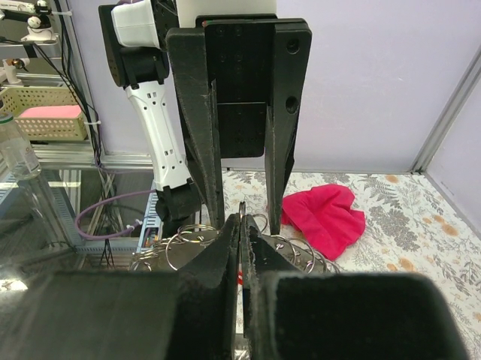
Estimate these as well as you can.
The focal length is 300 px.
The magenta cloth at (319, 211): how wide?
17.3 centimetres
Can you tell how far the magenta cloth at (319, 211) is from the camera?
69.9 centimetres
